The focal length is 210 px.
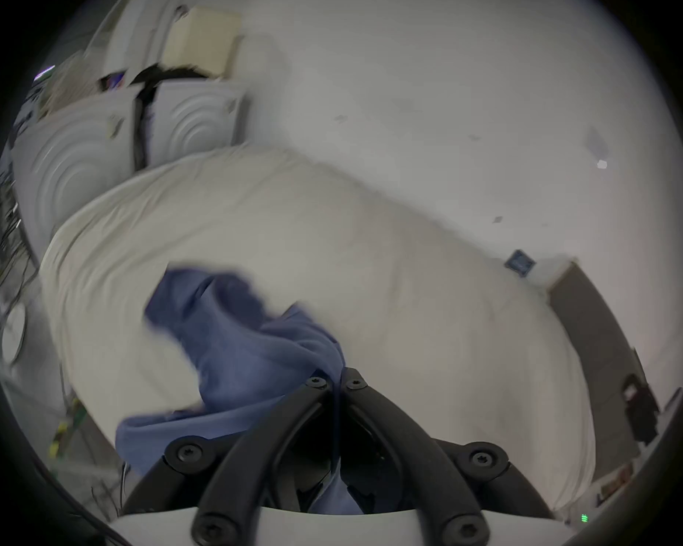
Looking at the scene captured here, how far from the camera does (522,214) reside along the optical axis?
0.830m

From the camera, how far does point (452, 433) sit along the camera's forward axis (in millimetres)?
258

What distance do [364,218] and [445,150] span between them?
603 millimetres

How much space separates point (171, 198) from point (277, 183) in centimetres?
36.4

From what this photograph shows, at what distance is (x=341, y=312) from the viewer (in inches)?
14.76

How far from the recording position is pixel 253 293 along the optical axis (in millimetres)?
338

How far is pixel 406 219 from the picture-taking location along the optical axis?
33.87 inches

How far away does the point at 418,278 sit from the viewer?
53.8 cm

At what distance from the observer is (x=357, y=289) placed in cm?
42.6

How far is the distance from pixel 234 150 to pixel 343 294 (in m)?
0.934

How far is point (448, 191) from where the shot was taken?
92.8 cm

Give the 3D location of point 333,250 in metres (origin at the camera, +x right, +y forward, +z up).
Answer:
(-0.018, 0.498, 0.054)

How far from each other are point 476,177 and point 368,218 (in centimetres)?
66.2

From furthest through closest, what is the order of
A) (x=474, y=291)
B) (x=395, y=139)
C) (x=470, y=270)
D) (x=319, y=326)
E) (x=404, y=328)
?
(x=395, y=139)
(x=470, y=270)
(x=474, y=291)
(x=404, y=328)
(x=319, y=326)

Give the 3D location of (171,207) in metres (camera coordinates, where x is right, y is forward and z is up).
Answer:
(-0.433, 0.406, 0.169)

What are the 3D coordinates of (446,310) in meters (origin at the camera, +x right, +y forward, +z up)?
(0.265, 0.483, -0.094)

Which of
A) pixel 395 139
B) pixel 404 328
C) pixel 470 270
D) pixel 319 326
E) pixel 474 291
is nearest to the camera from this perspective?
pixel 319 326

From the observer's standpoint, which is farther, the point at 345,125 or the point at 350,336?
the point at 345,125

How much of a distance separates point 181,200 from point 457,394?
795 mm

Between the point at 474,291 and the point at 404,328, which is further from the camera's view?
the point at 474,291

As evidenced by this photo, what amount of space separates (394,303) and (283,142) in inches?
43.88

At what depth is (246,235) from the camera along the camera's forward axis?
0.434 metres
